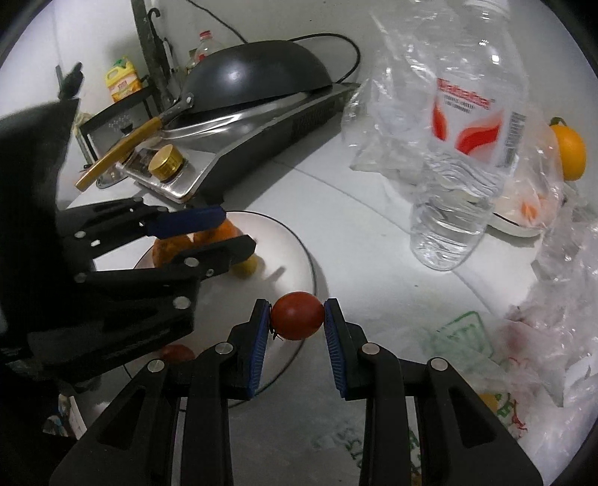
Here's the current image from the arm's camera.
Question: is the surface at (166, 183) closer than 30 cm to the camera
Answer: Yes.

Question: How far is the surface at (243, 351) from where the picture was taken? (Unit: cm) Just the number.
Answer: 7.8

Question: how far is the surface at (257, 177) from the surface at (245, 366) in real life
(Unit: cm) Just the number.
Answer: 27.6

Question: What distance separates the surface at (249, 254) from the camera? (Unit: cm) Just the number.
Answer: 14.9

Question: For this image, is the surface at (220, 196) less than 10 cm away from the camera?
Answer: No.

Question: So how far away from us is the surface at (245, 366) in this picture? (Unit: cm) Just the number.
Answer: 7.1

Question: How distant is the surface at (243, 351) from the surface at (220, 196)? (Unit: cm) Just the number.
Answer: 23.1

